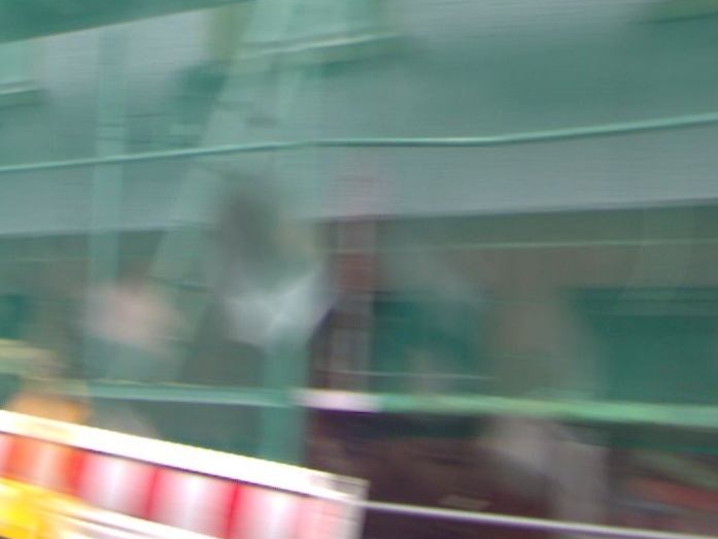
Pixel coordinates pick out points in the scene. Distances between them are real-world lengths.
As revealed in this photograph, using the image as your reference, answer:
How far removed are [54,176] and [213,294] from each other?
4.82 feet

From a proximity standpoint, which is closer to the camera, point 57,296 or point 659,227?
point 659,227

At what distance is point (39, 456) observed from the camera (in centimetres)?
446

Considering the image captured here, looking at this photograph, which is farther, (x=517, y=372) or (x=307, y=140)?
(x=307, y=140)

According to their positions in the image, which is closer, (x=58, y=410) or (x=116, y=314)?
(x=58, y=410)

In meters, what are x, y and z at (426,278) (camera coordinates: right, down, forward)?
(0.29, 0.04, 4.84)

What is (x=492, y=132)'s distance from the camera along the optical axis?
5085mm

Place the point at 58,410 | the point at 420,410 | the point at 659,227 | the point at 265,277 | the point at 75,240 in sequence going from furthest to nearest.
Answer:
the point at 75,240, the point at 265,277, the point at 659,227, the point at 420,410, the point at 58,410

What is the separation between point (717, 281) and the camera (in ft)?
14.9

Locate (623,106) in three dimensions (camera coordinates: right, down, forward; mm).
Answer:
(1143, -691, 4891)

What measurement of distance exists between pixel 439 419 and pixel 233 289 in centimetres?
155

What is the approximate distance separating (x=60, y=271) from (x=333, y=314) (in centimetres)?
159

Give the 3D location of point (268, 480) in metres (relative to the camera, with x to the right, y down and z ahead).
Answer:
(-0.38, 0.84, 4.17)

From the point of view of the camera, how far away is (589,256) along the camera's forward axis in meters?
4.67

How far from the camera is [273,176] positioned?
5464mm

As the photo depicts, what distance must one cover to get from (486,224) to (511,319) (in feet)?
1.50

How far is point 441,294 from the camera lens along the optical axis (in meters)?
4.33

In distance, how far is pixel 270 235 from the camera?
16.7 feet

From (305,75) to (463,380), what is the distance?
1.71 meters

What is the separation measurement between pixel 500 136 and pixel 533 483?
157 cm

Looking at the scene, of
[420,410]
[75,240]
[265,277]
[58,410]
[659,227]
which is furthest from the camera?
[75,240]

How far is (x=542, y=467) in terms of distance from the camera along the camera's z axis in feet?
15.6

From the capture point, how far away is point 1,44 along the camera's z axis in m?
4.98
